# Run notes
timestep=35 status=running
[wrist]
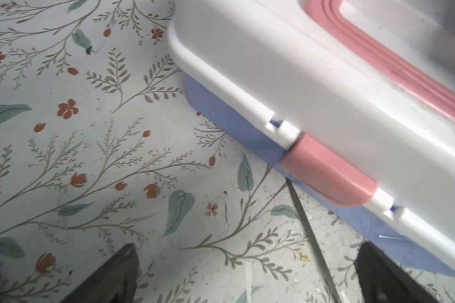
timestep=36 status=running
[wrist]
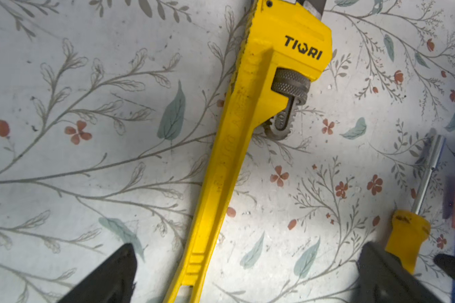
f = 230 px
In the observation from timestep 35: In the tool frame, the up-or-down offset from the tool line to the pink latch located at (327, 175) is 0.005 m up.
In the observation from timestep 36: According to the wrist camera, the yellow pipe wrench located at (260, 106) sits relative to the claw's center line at 0.034 m up.
